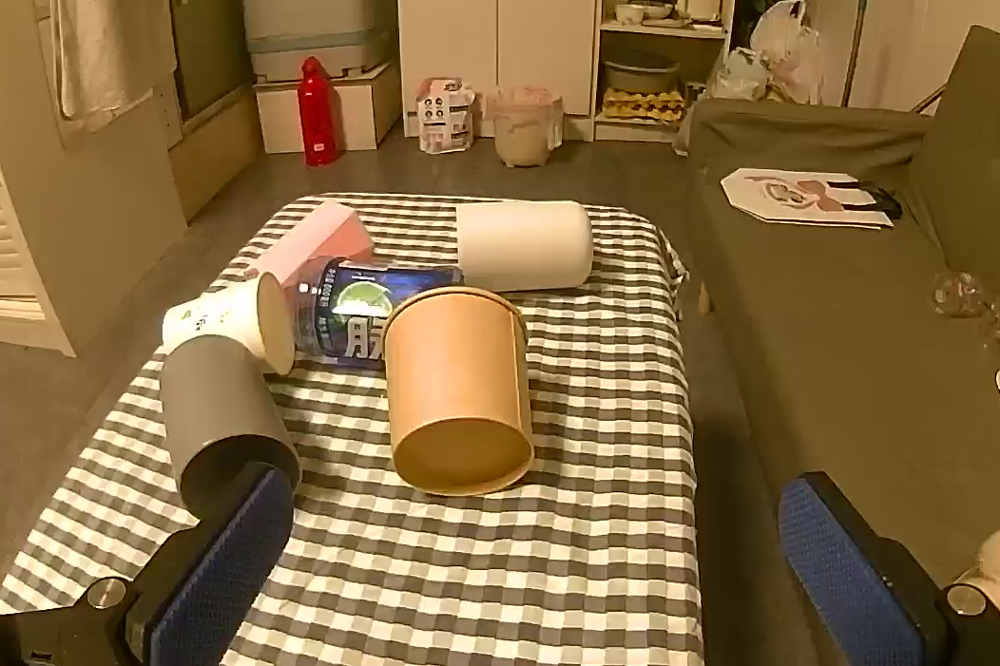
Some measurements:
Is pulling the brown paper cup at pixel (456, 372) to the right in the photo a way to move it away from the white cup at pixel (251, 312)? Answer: yes
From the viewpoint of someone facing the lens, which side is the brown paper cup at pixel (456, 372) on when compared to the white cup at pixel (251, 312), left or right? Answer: left
